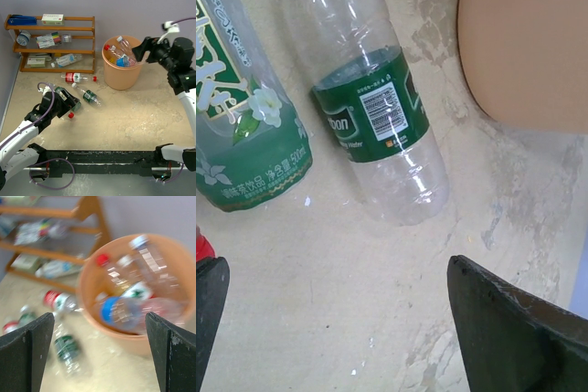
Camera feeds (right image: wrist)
Depth reading at the green tea bottle @ [229, 95]? Measure in inches.
6.6 in
If I drew a straight line from the dark-green-labelled bottle @ [378, 113] to the green tea bottle @ [229, 95], how long would it be? Measure in inches.
3.9 in
How far from the camera would you say the dark-green-labelled bottle @ [378, 113] is? Measure in inches.
9.6 in
Where along the depth axis is the spot at pixel [447, 66], counting from the camera? Measure in inches.
15.0 in
What's the spatial distance between the spot at pixel [507, 268] and the spot at pixel [267, 209]? Measure in inches.
14.7 in
the depth at the spot at pixel [267, 209]? Measure in inches.
10.1 in
